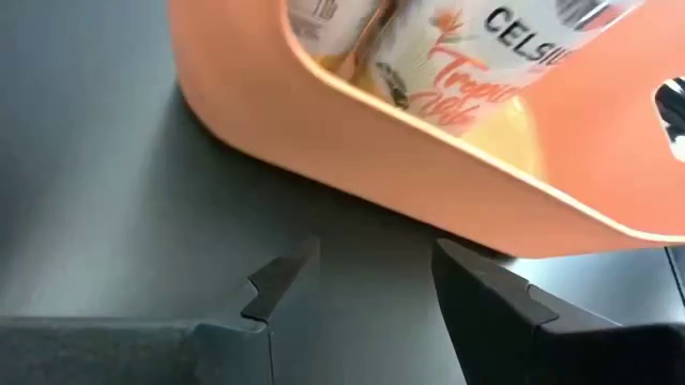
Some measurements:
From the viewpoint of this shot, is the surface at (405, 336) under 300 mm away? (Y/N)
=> Y
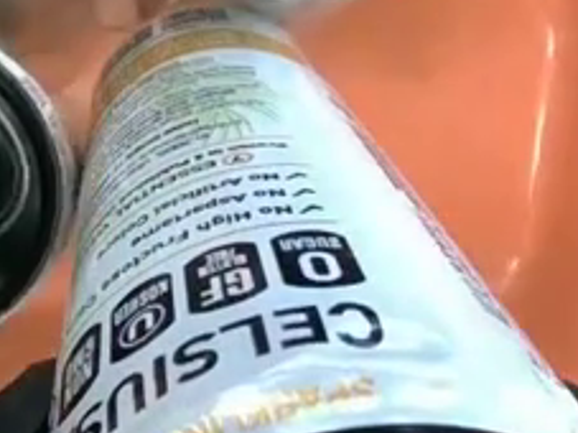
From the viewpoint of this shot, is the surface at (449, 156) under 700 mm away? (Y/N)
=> Y
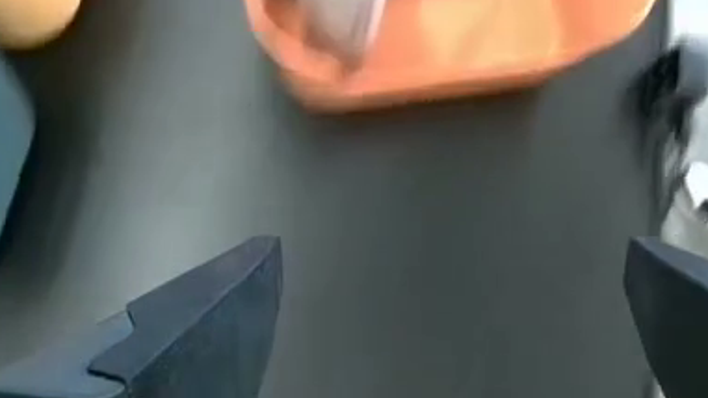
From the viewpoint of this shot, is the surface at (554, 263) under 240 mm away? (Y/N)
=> N
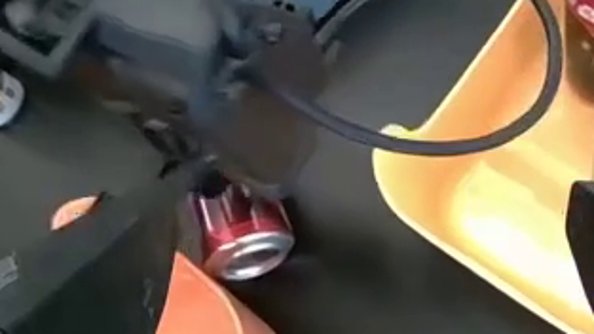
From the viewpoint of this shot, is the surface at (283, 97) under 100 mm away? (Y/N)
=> N
